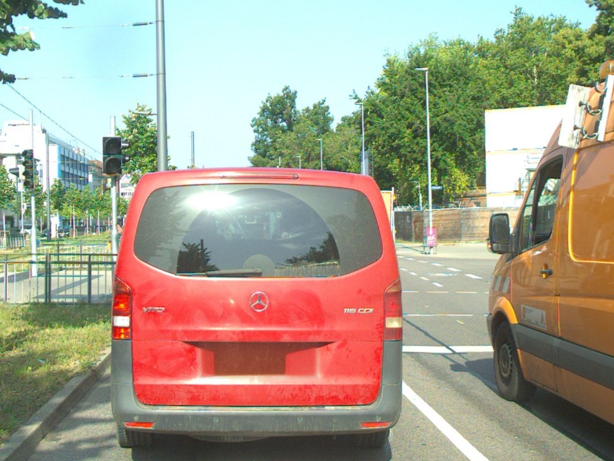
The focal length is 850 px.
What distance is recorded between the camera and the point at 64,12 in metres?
8.78

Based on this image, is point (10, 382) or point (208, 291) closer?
point (208, 291)

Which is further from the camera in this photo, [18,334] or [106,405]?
[18,334]

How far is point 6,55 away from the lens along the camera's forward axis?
8.07 meters

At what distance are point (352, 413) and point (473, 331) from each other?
25.8 ft

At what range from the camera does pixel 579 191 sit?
249 inches

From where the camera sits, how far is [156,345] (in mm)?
4912

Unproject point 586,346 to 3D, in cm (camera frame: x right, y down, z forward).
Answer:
(195, 78, 605)

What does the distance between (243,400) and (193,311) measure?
0.59 m

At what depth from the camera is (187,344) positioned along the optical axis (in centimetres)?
493

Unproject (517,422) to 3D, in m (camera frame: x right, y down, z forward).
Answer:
(1.65, 1.44, 6.77)

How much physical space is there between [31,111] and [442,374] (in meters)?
18.1

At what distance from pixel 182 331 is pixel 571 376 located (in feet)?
10.3

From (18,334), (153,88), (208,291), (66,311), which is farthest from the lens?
(153,88)

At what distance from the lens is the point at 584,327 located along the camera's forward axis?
6122 millimetres

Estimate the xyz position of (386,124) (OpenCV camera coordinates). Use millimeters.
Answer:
(6892, -8788, 73800)

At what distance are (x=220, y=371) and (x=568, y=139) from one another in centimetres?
313

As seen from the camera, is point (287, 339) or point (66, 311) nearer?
point (287, 339)

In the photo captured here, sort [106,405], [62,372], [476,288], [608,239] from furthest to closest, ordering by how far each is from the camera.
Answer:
1. [476,288]
2. [62,372]
3. [106,405]
4. [608,239]

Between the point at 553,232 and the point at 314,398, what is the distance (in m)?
3.44

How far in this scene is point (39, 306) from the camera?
47.5 feet

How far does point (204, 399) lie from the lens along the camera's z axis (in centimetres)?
485

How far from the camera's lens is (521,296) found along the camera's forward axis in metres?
7.50
